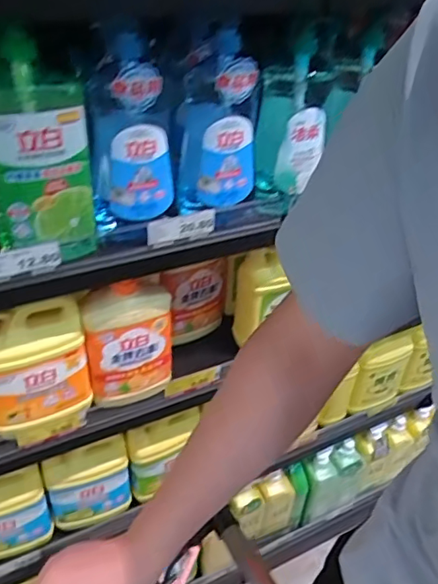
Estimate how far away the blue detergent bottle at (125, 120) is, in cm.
64.0
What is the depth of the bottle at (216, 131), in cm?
68.9
